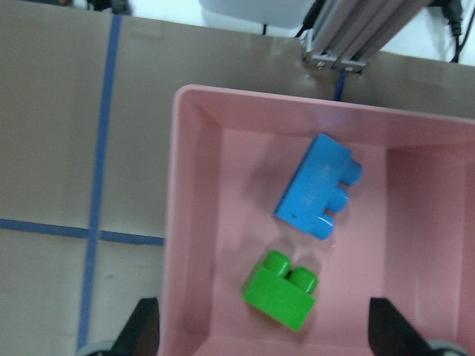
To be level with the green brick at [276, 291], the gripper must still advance 7 inches.
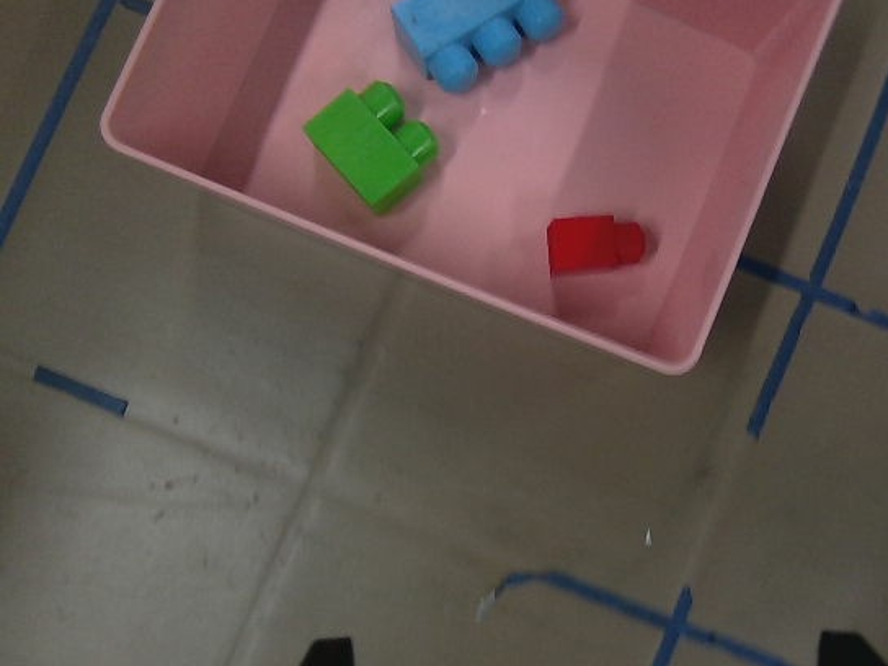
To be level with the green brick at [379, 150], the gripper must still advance 12 inches.
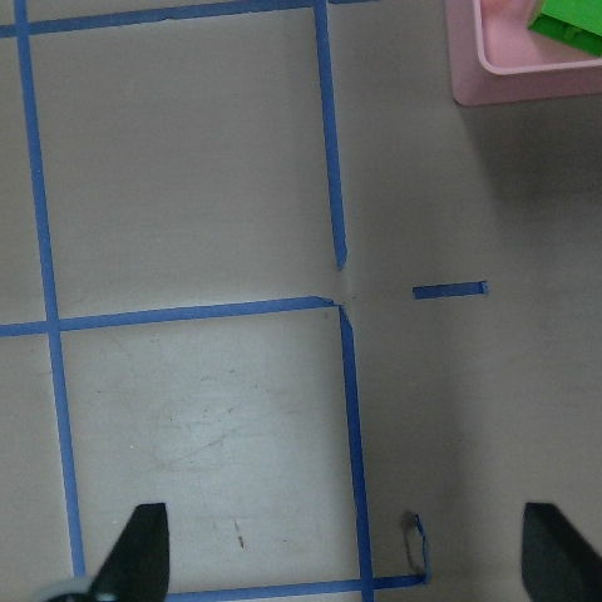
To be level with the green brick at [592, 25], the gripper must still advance 12 inches.
